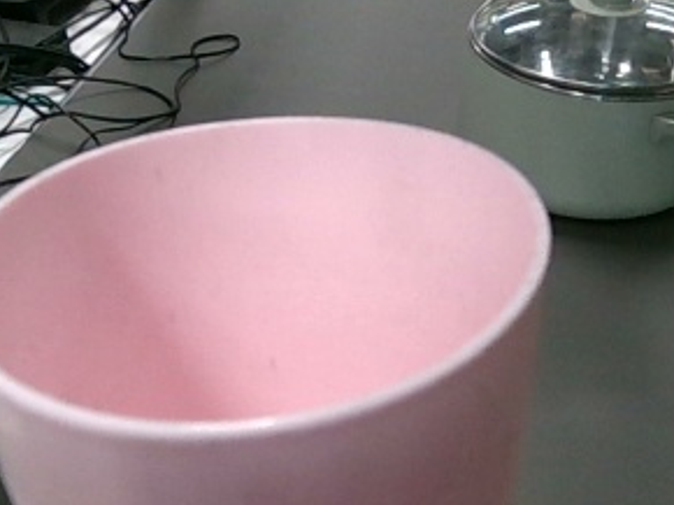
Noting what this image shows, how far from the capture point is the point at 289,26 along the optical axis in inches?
45.00

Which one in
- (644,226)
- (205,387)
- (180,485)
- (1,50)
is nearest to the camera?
(180,485)

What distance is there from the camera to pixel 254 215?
139mm

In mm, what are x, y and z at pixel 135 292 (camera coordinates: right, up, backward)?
(-30, -6, -137)

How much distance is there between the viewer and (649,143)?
0.730m

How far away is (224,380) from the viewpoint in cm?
14.9

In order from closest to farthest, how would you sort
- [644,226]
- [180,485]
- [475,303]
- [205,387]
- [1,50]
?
[180,485]
[475,303]
[205,387]
[644,226]
[1,50]

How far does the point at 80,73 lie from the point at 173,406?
3.166ft

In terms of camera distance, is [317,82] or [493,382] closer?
[493,382]

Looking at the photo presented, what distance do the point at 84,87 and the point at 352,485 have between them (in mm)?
996

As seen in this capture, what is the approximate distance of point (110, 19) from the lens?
3.805ft

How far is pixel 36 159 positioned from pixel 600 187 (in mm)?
538

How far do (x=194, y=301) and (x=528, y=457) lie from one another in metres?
0.496

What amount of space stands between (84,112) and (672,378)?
2.118ft

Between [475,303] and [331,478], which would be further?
[475,303]

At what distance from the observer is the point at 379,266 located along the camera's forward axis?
0.136 metres

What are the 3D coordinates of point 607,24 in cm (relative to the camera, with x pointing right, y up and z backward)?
(23.3, 19.6, -76.6)

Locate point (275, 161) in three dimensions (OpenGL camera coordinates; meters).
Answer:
(-0.009, 0.014, -0.136)

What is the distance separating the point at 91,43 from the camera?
110.4cm

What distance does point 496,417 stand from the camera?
0.299 feet

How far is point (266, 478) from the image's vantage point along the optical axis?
0.078 meters

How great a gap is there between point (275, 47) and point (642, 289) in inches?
22.07

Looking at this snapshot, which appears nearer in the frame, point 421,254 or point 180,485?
point 180,485
